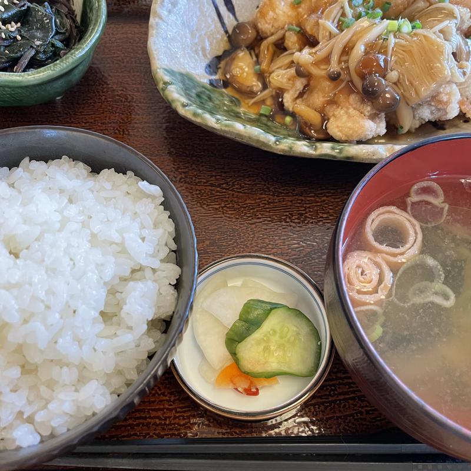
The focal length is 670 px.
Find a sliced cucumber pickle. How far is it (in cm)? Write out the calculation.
Position in the image: (273, 341)
Endpoints: (229, 329), (319, 354)
Size in pixels = sqrt((319 - 229)^2 + (354 - 329)^2) = 93 px
Real size: about 4.8 cm
Distance from the camera = focal length * real size / size in pixels = 670 * 4.8 / 93 = 34.6 cm
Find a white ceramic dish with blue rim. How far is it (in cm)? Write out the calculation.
Position in the image: (286, 384)
Endpoints: (231, 417), (284, 261)
Size in pixels = sqrt((284 - 231)^2 + (417 - 261)^2) = 165 px
Real size: about 8.8 cm
Distance from the camera = focal length * real size / size in pixels = 670 * 8.8 / 165 = 35.7 cm
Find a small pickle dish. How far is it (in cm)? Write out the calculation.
Position in the image: (254, 338)
Endpoints: (234, 418), (273, 257)
Size in pixels = sqrt((273 - 234)^2 + (418 - 257)^2) = 166 px
Real size: about 8.7 cm
Distance from the camera = focal length * real size / size in pixels = 670 * 8.7 / 166 = 35.1 cm
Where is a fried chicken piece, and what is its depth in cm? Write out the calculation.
Position in the image: (354, 119)
Endpoints: (325, 115), (385, 124)
Size in pixels = sqrt((385 - 325)^2 + (124 - 115)^2) = 61 px
Real size: about 3.9 cm
Distance from the camera = focal length * real size / size in pixels = 670 * 3.9 / 61 = 42.8 cm
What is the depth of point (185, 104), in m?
0.420
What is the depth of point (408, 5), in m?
0.475
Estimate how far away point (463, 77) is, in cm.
43.6
